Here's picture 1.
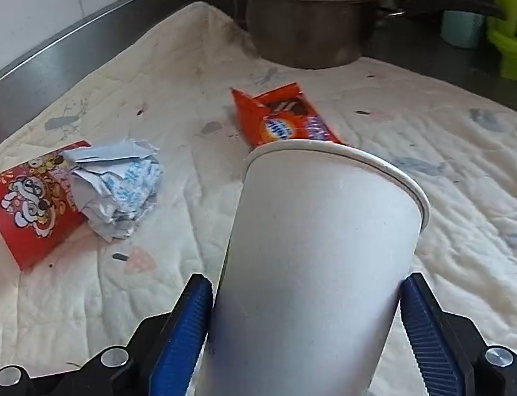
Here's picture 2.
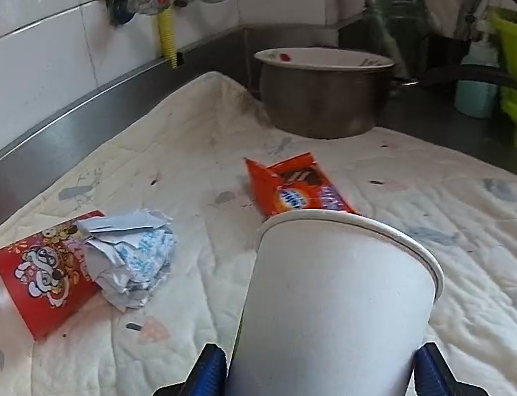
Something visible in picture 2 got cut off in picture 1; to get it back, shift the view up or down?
up
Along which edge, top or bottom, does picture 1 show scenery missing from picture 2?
bottom
